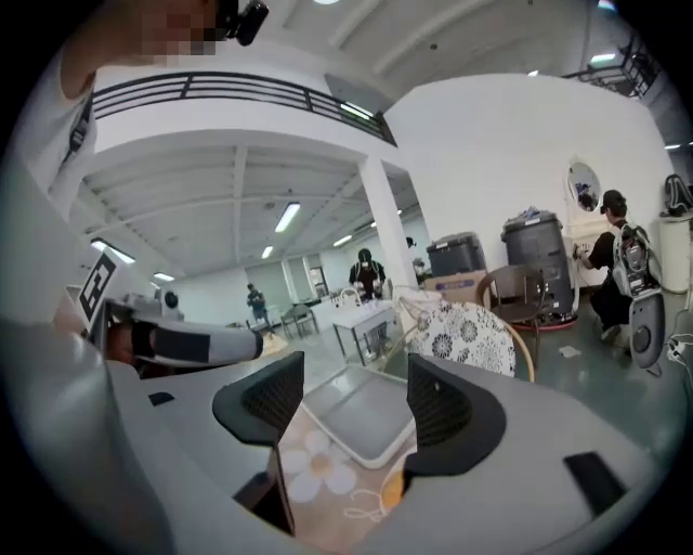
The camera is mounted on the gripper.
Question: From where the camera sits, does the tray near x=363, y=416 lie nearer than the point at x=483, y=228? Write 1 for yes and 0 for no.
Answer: 1

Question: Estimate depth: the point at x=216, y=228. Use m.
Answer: 2.582 metres

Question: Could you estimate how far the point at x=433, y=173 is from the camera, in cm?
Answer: 202.8 centimetres

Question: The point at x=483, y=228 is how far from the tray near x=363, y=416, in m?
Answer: 2.378 metres

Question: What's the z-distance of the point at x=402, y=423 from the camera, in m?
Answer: 0.266 metres

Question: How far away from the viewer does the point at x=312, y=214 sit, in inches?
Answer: 146.4 inches

